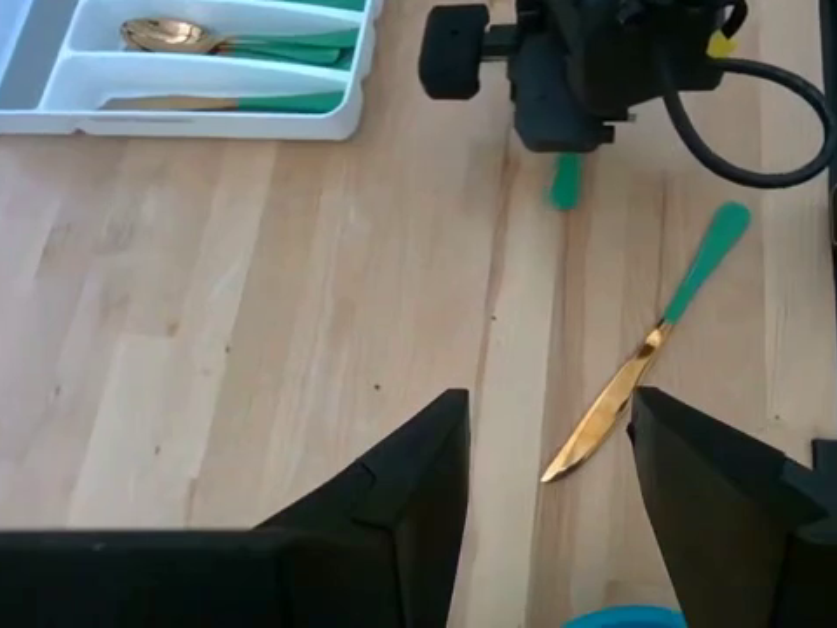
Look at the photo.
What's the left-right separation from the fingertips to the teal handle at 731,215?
Taken left-right from the claw, the teal handle at 731,215 is located 0.155 m right.
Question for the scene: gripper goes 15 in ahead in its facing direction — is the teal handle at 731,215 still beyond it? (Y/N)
N
